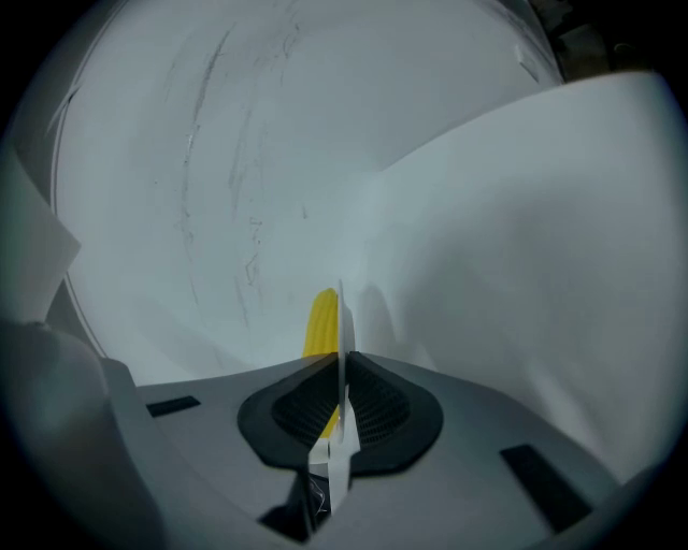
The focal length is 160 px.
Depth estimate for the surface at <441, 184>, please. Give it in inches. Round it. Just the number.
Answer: 4
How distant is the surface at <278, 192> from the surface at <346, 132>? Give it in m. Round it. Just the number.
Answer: 0.13
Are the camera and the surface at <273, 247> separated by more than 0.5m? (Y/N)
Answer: N
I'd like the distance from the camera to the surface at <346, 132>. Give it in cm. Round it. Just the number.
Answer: 19
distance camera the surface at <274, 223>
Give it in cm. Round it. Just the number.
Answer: 23
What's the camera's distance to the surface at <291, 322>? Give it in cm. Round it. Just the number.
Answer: 30
